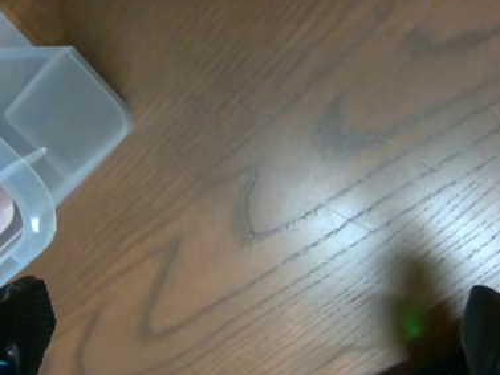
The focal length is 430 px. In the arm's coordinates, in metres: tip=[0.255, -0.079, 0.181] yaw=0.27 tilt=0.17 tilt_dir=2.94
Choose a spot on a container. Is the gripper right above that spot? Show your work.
Container: pixel (25, 110)
Spot straight below the gripper: (297, 111)
Gap right in the image ~ -0.191 m
Gap up in the image ~ -0.007 m
Image right, in the arm's axes = (cos(yaw), sin(yaw)) = (cos(0.27), sin(0.27)) = (0.964, 0.267)
Image up, in the arm's axes = (-sin(yaw), cos(yaw)) = (-0.267, 0.964)
Move = gap right * image right + gap up * image up = -0.191 * (0.964, 0.267) + (-0.007) * (-0.267, 0.964) = (-0.182, -0.058) m
Goal = tip + move = (0.255, -0.079) + (-0.182, -0.058) = (0.073, -0.137) m
Distance to move = sqrt((-0.182)**2 + (-0.058)**2) = 0.191 m
Lined up (within 0.02 m)? 0.191 >= 0.02, so no
